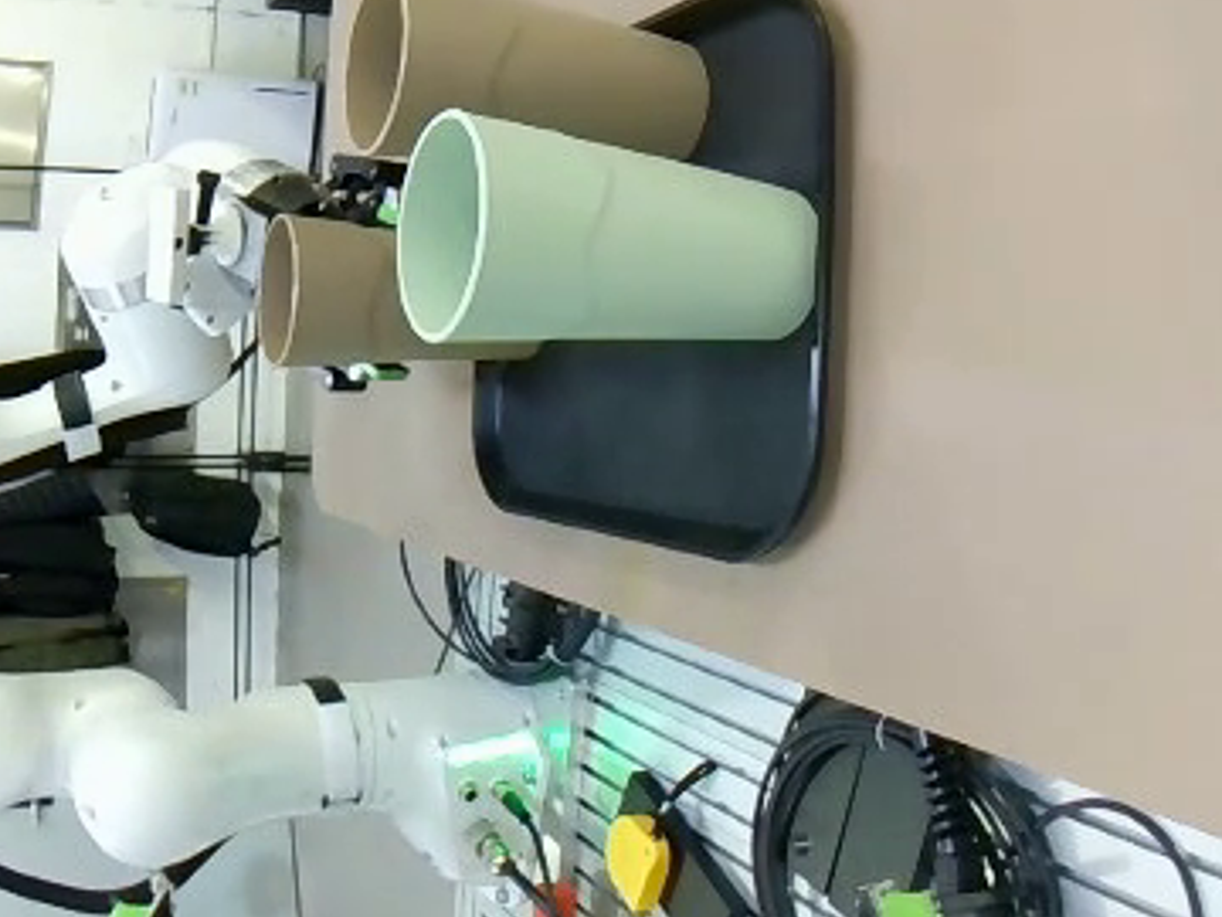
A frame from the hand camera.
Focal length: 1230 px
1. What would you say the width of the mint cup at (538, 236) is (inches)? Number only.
2.8
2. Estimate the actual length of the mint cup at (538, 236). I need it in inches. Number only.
6.6
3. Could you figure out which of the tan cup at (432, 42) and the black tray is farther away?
black tray
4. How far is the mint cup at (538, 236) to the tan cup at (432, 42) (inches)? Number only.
5.0
